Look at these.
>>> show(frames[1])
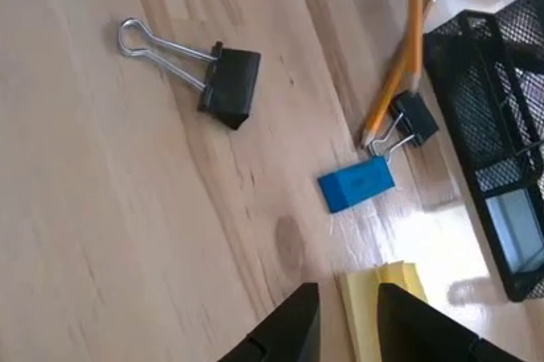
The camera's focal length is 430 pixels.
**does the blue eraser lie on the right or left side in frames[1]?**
right

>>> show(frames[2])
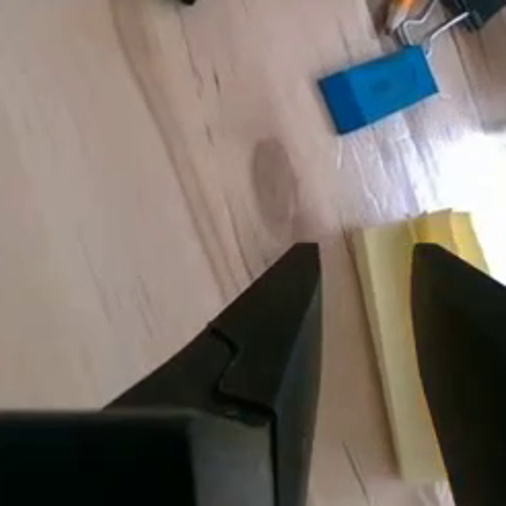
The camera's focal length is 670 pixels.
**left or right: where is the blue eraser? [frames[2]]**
right

